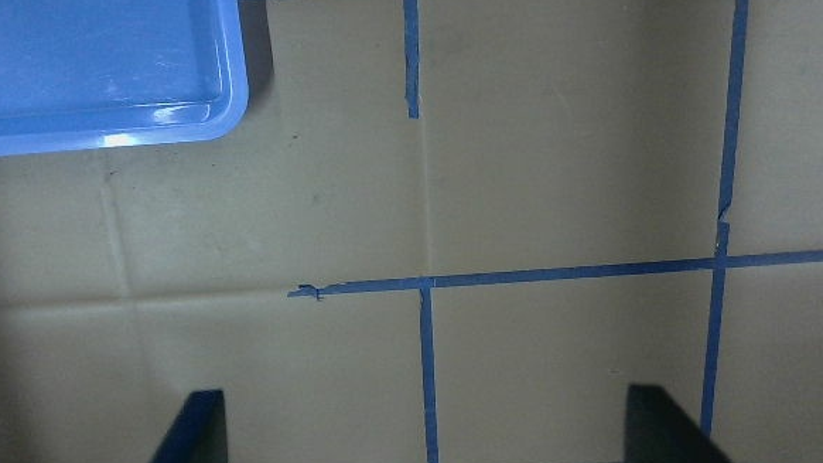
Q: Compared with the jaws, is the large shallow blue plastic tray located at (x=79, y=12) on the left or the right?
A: left
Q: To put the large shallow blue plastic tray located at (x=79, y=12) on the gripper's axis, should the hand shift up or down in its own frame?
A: up
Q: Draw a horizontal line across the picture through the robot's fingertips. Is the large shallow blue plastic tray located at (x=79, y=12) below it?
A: no
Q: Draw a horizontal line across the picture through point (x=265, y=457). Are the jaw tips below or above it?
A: above
